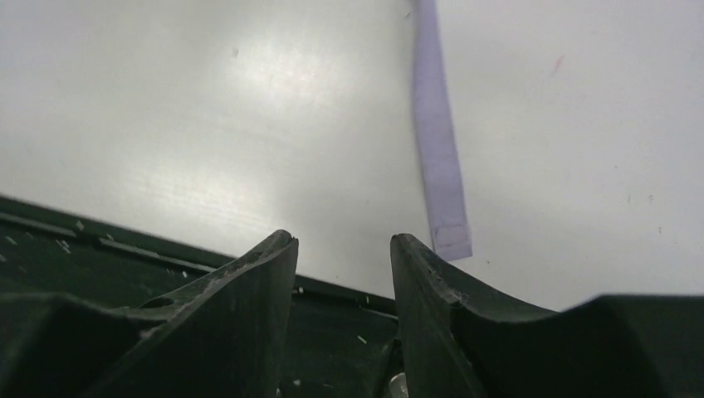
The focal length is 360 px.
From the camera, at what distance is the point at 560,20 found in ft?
0.872

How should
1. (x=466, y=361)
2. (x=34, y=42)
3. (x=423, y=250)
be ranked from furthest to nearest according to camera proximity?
(x=34, y=42), (x=423, y=250), (x=466, y=361)

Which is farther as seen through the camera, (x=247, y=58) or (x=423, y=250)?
(x=247, y=58)

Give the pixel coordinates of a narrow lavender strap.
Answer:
(438, 158)

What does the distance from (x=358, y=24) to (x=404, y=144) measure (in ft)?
0.306

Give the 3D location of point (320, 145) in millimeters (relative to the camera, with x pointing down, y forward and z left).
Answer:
(-39, 268, 21)

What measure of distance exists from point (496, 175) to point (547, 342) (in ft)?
0.841

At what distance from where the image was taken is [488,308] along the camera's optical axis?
7.3 cm

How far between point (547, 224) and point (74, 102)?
369 millimetres

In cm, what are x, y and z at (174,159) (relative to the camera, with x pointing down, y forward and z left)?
(-2.8, 26.3, 12.9)

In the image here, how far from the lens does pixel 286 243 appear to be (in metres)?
0.130

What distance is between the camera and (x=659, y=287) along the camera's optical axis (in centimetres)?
30.1

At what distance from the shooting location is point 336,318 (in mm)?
286

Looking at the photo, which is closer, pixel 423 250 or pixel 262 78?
pixel 423 250

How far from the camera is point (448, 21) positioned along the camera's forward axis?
0.857ft

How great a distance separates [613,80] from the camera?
27.4 cm

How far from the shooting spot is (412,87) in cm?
26.6

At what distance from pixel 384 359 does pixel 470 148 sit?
0.183 m
